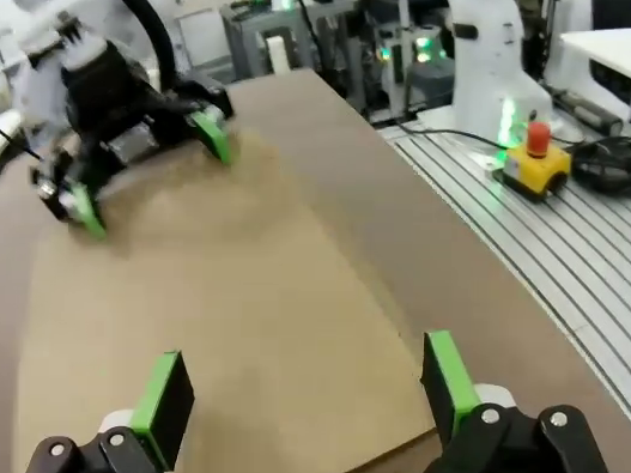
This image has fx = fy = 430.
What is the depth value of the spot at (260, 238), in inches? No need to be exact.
9 inches
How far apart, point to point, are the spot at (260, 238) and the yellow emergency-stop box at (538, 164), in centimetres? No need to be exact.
49 centimetres
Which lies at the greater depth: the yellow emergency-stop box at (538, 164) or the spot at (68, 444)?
the yellow emergency-stop box at (538, 164)
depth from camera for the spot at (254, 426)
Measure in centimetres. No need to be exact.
15 centimetres
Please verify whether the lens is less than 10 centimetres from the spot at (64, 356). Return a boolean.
false
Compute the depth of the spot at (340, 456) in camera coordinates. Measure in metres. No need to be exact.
0.14 metres
